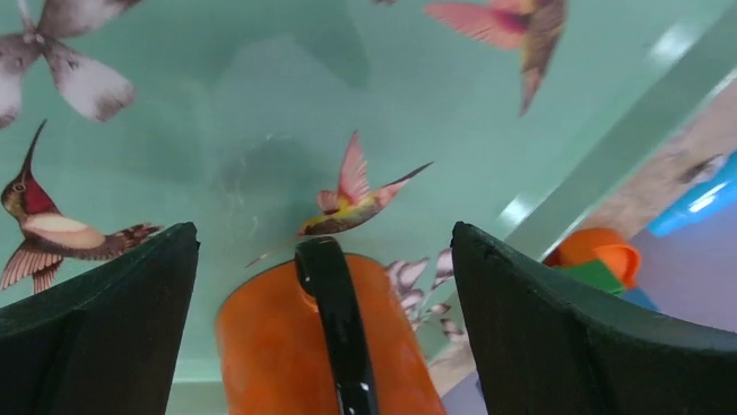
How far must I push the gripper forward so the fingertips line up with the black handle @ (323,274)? Looks like 0.008 m.
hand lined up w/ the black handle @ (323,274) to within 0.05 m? yep
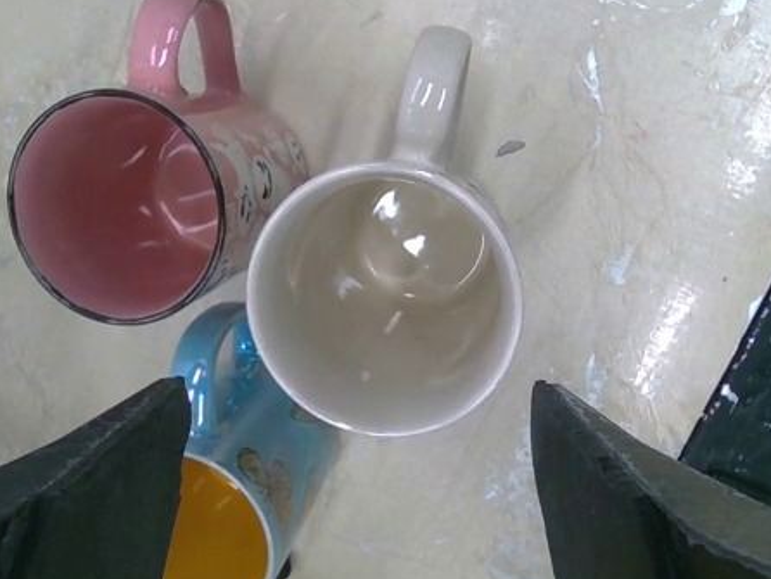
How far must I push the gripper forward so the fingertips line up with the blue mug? Looks like 0.074 m.
